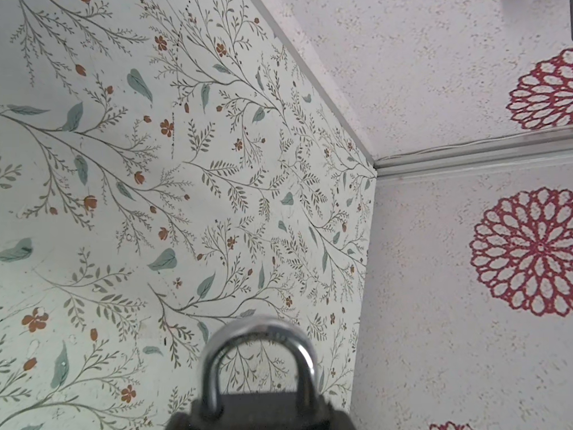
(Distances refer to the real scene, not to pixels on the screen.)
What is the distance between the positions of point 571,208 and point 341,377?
0.458 meters

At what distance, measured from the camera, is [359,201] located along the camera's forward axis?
2.451 ft

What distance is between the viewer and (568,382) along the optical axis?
56.9 cm

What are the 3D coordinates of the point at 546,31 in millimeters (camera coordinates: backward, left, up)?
(-538, -348, 232)

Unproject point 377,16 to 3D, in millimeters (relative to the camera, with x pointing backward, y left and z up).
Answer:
(-567, -130, 272)

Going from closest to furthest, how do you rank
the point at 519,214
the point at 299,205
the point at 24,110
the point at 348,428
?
1. the point at 348,428
2. the point at 24,110
3. the point at 299,205
4. the point at 519,214

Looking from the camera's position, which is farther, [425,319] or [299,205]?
[425,319]

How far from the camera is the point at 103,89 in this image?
32.9 centimetres

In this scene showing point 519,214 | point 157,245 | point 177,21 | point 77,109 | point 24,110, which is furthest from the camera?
point 519,214

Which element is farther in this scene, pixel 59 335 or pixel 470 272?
pixel 470 272

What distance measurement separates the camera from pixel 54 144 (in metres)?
0.292

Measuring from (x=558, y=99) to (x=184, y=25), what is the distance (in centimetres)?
58.8

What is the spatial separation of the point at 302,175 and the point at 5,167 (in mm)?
392

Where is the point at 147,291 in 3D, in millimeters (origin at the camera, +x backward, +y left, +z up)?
(-352, 132, -68)

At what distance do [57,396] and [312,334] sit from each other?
1.194ft

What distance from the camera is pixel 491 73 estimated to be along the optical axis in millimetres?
617

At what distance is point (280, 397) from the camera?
92 mm

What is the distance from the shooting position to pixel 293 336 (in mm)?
85

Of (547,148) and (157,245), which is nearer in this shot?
(157,245)

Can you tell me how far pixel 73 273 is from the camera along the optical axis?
0.977 feet

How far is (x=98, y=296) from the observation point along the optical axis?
1.027 ft

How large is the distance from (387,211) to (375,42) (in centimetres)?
34.4

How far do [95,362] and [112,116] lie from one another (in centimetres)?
20.0
